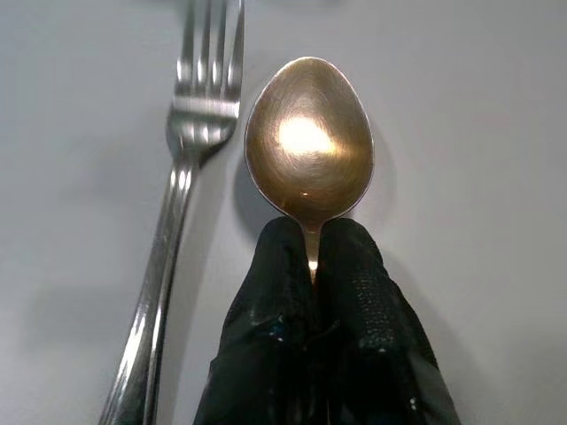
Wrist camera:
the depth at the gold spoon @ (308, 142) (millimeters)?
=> 114
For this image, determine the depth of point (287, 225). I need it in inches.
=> 3.5
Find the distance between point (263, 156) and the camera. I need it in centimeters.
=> 11.1
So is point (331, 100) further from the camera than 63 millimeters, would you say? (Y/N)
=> Y.
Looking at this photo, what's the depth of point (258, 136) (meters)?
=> 0.111
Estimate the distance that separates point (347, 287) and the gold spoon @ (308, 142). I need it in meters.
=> 0.059
